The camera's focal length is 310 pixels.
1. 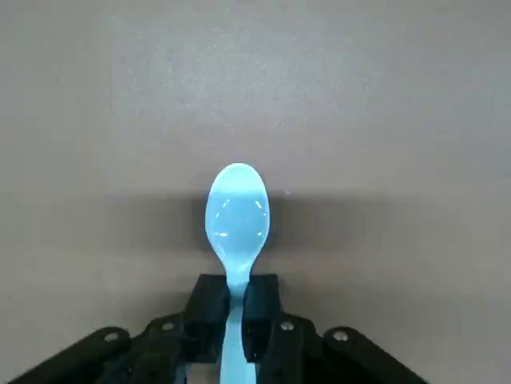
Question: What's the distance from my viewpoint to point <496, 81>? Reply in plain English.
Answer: I'd say 5.6in.

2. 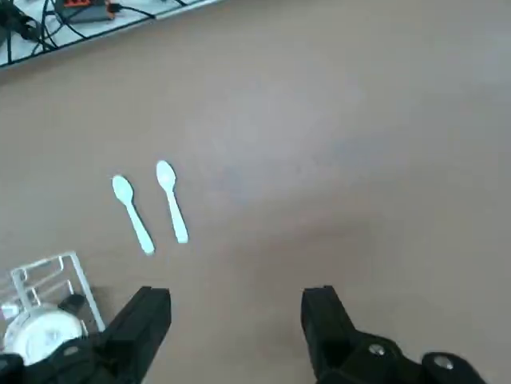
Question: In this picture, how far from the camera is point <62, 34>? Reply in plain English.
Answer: I'd estimate 21.9in.

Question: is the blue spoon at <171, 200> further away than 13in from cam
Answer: yes

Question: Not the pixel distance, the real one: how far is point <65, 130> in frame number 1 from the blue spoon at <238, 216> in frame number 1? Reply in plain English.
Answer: Close to 3.7in.

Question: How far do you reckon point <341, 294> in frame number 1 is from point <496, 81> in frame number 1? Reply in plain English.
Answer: About 4.9in.

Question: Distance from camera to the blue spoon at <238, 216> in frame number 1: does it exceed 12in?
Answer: no

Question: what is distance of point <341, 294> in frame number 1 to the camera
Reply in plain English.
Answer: The camera is 6.2in from point <341, 294> in frame number 1.

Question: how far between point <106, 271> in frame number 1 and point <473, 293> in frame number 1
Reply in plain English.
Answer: Best guess: 7.4in.

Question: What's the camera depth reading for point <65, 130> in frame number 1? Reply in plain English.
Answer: 5.8in, roughly.

